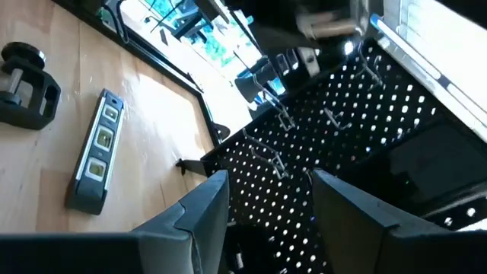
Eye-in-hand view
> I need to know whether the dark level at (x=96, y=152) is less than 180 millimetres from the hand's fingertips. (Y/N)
N
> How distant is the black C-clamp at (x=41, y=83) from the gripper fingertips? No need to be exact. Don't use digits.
three hundred forty millimetres
